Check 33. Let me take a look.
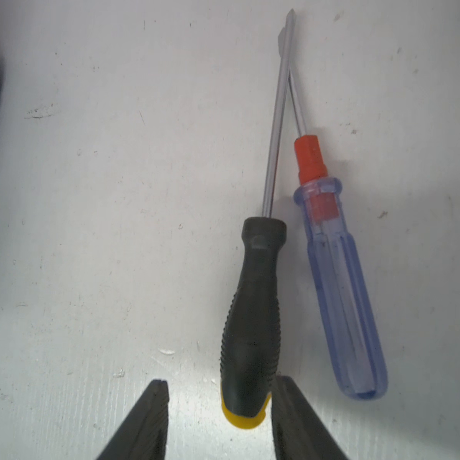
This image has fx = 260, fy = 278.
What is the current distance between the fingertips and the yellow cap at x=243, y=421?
2.9 cm away.
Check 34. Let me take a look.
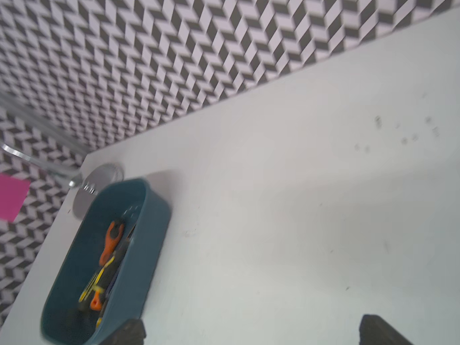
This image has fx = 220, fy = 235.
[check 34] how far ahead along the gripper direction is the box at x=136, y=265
The box at x=136, y=265: 18.7 cm.
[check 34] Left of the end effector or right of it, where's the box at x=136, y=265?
I'd say left.
